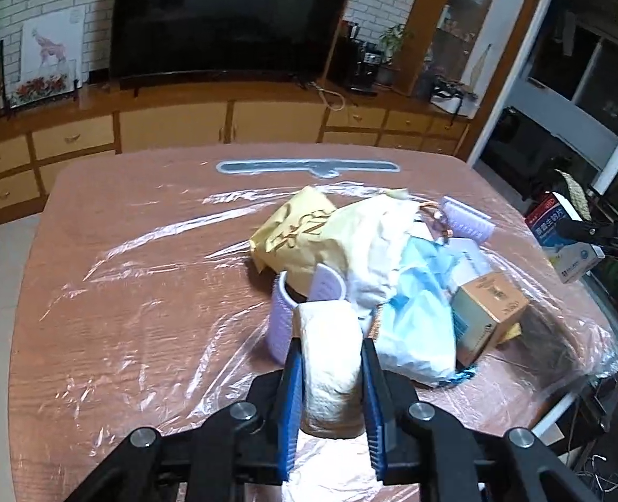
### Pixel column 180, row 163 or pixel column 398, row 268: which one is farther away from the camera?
pixel column 180, row 163

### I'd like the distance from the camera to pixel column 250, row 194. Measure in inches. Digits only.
13.8

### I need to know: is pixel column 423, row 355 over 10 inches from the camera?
no

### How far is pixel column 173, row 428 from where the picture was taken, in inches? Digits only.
6.5

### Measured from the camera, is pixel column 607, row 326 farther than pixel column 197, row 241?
yes

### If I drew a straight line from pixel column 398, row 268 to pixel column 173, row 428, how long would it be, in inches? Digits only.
6.8

